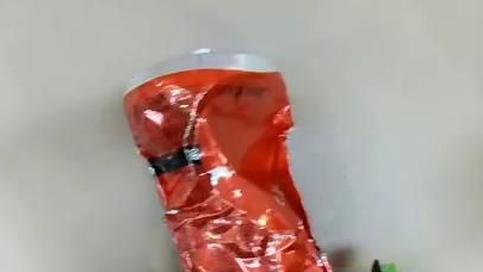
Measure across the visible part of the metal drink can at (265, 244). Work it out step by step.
Real size ≈ 4.0 cm
Edge pixels: (185, 270), (310, 230)
Apparent size = √((310 − 185)² + (270 − 230)²) = 131 px
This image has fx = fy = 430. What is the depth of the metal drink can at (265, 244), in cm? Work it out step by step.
Distance from the camera = focal length × real size ÷ apparent size = 430 × 4.0 ÷ 131 = 13.1 cm
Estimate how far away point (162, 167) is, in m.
0.129
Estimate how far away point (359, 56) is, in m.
0.167
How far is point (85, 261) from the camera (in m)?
0.159
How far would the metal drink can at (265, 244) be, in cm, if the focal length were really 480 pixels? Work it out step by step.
Distance from the camera = focal length × real size ÷ apparent size = 480 × 4.0 ÷ 131 = 14.7 cm
